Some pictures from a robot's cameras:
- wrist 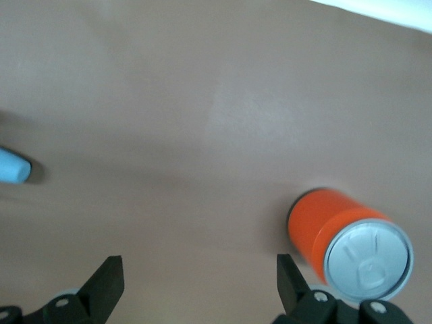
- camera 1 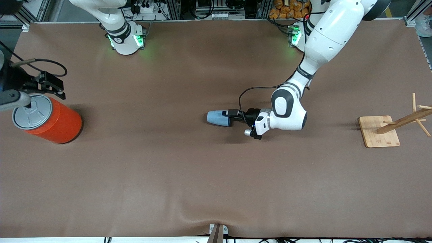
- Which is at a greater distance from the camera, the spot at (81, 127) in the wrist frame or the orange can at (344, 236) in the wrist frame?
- The spot at (81, 127) in the wrist frame
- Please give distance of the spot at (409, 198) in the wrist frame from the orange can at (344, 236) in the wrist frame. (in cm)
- 33.8cm
